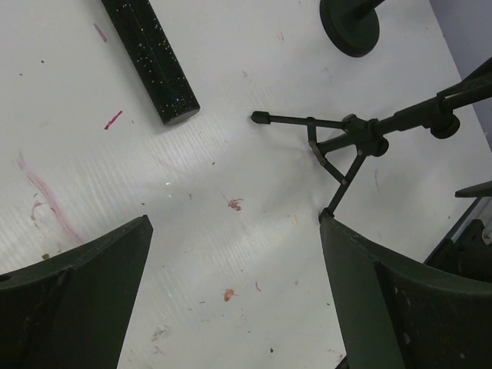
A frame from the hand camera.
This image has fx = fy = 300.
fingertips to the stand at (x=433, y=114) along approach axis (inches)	4.7
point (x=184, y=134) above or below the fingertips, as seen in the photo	above
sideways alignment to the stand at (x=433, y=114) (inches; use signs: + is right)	+6.2
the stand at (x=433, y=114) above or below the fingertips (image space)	above
